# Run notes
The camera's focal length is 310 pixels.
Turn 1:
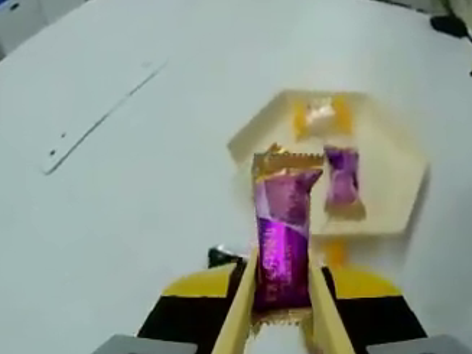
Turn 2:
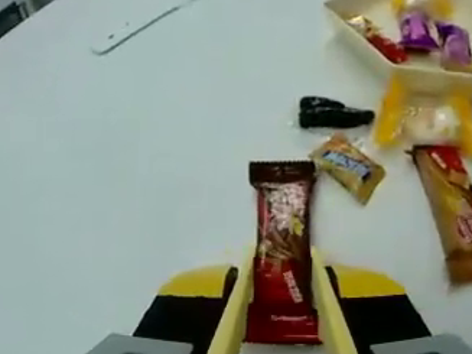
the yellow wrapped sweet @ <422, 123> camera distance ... 6.2 in.
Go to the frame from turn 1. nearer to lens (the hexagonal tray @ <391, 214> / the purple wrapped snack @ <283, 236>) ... The purple wrapped snack.
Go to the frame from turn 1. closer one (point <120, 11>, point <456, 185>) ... Point <456, 185>.
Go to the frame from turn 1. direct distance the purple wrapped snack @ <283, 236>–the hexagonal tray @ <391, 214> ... 7.6 in.
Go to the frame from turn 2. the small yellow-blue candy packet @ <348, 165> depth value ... 6.4 in.
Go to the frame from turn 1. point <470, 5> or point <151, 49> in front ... Point <151, 49>.
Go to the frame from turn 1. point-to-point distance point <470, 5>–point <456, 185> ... 142.5 in.
